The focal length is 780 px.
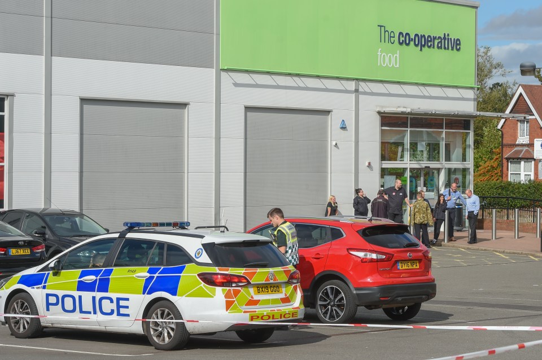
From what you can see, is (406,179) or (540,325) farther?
(406,179)

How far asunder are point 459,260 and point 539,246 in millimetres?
4657

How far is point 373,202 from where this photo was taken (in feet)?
79.1

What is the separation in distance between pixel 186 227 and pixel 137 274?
1.16 meters

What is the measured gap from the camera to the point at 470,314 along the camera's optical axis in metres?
12.3

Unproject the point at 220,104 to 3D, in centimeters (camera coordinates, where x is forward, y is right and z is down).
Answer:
(2462, -160, -241)

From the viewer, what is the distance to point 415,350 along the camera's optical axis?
29.2 ft

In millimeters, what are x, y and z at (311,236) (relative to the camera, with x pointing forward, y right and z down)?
(11711, 617, 855)

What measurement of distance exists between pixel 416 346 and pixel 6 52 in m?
16.0

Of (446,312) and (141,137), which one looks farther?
(141,137)

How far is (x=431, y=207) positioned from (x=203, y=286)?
21.8 metres

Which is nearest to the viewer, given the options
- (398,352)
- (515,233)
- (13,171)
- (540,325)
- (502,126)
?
(398,352)

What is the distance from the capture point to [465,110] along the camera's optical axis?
97.9 ft

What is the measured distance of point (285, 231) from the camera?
10961mm

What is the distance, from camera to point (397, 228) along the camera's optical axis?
37.8ft

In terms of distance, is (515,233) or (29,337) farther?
(515,233)

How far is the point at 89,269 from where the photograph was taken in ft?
31.8

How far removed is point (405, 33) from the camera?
28.6 m

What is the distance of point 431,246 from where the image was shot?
2502cm

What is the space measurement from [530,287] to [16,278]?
10536 mm

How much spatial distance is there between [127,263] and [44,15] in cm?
1430

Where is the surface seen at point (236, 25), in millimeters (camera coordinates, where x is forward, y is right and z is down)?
(24875, -1093, -4960)

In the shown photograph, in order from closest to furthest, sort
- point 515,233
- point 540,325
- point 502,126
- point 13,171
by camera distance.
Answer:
1. point 540,325
2. point 13,171
3. point 515,233
4. point 502,126
